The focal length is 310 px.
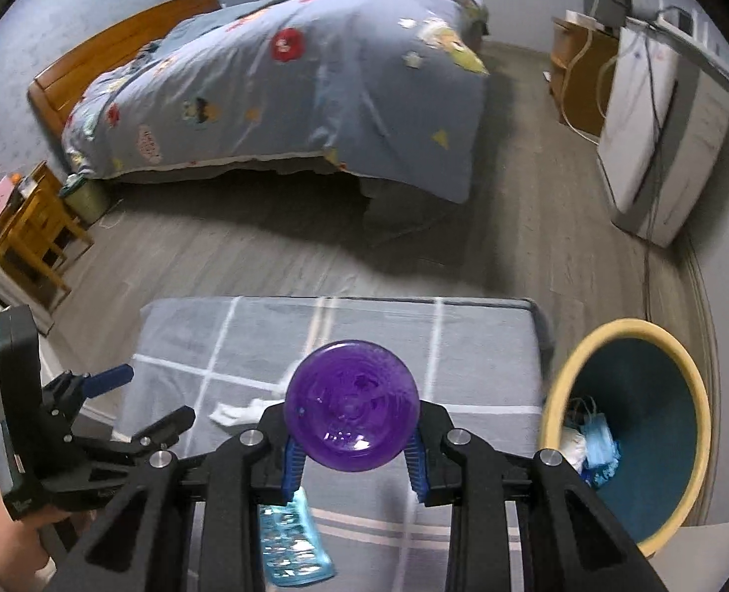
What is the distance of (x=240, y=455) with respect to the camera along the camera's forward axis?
6.7 centimetres

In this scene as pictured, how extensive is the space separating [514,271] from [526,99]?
116.2cm

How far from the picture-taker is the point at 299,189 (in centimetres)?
85.2

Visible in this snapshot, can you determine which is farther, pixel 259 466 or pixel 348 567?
pixel 348 567

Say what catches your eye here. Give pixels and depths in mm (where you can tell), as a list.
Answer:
- purple bottle [352,405]
- blue patterned quilt [309,82]: 445 mm

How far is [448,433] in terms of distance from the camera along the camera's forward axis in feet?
0.258

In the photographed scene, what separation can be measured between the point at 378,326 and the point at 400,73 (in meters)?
0.380

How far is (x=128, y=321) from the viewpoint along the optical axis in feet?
2.251

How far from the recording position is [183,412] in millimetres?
170

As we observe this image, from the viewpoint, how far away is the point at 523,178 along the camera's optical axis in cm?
77.2

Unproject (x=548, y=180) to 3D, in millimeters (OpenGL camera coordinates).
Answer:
(559, 355, -760)

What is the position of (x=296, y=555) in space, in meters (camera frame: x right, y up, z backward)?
(-0.059, -0.231, -0.195)

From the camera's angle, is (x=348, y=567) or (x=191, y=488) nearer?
(x=191, y=488)

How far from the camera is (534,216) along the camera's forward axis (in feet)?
2.241

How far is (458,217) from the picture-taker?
0.707m

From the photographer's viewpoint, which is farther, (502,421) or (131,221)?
(131,221)

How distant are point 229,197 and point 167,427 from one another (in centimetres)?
90.7

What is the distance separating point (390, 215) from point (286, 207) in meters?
0.323
